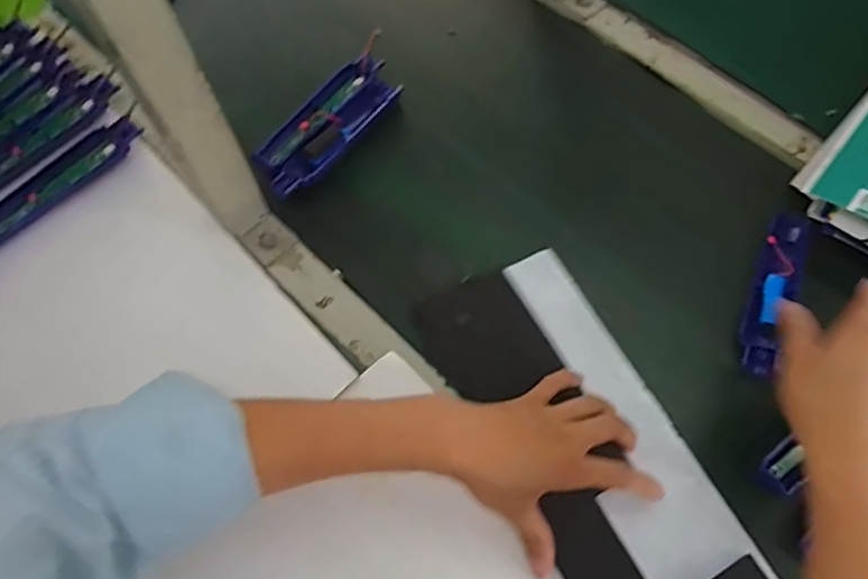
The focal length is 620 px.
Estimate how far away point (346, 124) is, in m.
0.607
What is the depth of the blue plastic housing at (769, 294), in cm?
55.4
